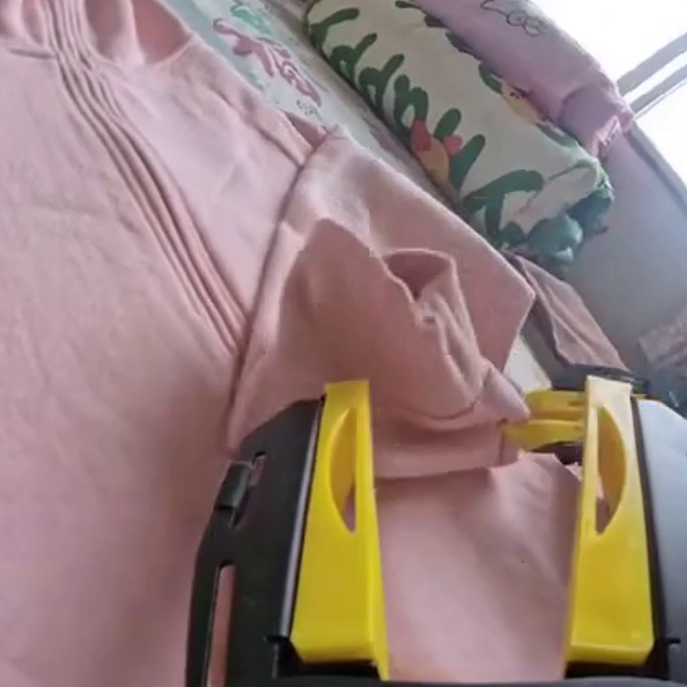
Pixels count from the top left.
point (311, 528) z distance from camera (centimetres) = 8.2
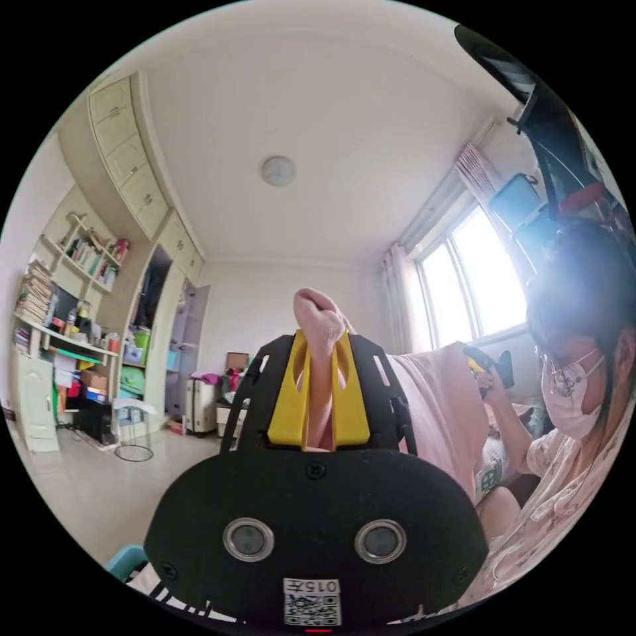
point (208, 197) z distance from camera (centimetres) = 161.5
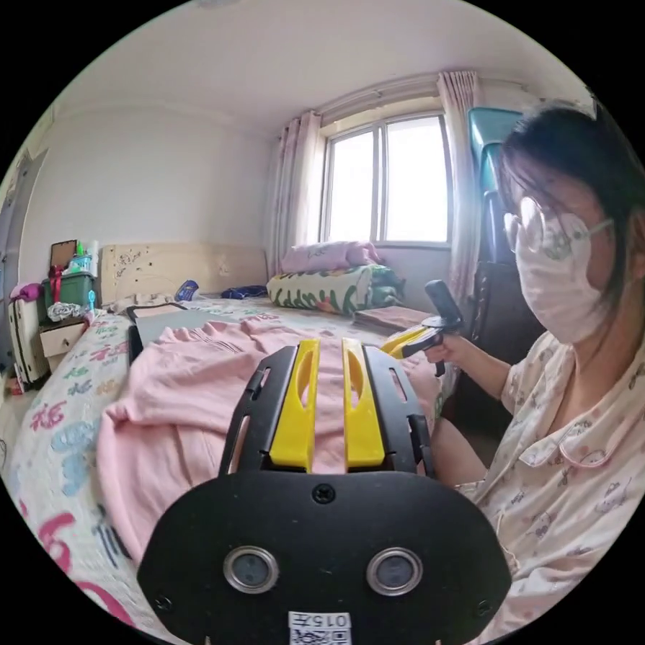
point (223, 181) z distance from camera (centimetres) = 181.4
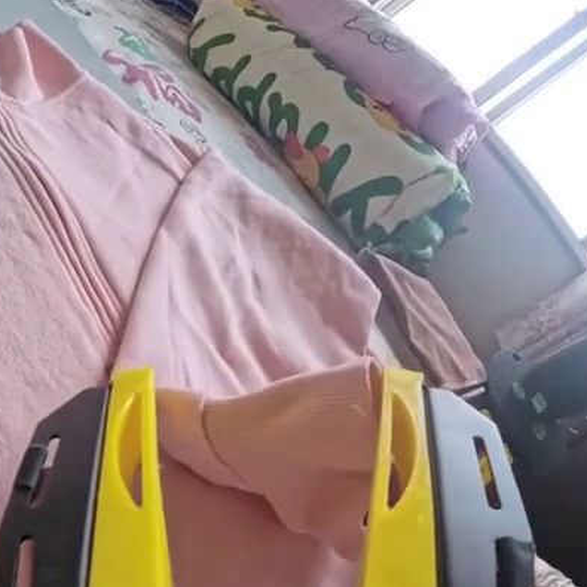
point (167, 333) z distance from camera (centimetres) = 23.4
